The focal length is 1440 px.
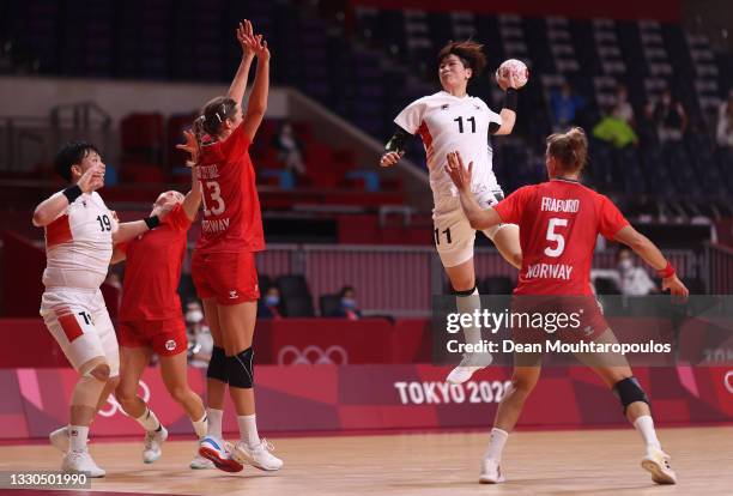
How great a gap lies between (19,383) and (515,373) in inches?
288

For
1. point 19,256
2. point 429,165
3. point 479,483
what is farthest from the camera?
point 19,256

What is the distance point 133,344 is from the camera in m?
11.4

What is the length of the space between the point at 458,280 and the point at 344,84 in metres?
17.7

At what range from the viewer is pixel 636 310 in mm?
20078

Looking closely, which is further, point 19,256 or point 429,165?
point 19,256

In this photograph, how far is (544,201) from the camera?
941cm

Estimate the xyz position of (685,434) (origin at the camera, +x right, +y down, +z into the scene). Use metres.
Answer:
(3.28, 1.91, 14.77)

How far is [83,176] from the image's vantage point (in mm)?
9906

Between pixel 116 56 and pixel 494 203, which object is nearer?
pixel 494 203

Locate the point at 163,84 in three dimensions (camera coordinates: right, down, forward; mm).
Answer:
(-3840, -3093, 27219)

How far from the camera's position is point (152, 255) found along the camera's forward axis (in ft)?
37.9

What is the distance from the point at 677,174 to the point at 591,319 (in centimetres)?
1810

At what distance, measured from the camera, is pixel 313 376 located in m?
16.2

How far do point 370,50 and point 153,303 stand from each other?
19.5 metres

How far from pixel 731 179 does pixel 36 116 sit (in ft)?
42.7

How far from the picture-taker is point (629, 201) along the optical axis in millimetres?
24938

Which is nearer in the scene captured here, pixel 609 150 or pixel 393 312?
pixel 393 312

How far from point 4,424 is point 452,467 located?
611cm

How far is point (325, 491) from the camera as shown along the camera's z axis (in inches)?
356

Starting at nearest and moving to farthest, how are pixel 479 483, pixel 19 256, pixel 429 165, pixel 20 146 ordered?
pixel 479 483
pixel 429 165
pixel 19 256
pixel 20 146

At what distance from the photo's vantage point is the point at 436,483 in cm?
952

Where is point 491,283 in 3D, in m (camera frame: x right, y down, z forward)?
(1.83, 0.52, 20.98)
